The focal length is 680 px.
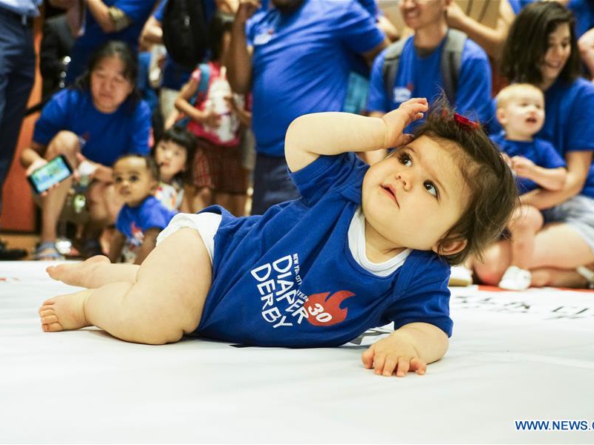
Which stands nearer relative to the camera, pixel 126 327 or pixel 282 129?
pixel 126 327

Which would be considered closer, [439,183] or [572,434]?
[572,434]

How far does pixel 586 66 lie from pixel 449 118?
102 inches

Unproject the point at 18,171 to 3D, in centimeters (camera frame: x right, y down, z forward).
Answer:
(-224, -41, 546)

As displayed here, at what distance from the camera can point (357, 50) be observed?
3.29 meters

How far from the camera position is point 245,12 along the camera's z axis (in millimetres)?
3252

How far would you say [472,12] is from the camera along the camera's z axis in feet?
11.7

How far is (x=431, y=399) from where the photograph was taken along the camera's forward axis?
2.89 ft

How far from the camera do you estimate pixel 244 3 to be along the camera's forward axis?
3227 mm

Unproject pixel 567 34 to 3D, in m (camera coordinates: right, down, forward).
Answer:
(1.15, -0.80, 2.88)

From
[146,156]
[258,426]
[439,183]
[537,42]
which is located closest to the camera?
[258,426]

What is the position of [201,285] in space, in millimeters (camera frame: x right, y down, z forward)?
(-169, 111, 1198)

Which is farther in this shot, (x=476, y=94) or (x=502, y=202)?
(x=476, y=94)

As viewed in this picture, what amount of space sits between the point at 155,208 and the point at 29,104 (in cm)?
316

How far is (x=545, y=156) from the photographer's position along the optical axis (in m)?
2.85

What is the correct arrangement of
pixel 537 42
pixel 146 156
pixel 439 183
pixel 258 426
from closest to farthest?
pixel 258 426 → pixel 439 183 → pixel 537 42 → pixel 146 156

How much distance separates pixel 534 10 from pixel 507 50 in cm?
20

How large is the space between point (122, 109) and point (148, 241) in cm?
117

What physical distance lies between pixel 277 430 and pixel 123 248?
250cm

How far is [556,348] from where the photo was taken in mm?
1352

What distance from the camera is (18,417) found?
2.37ft

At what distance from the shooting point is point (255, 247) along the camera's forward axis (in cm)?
120

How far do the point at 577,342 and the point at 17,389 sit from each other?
1116 mm
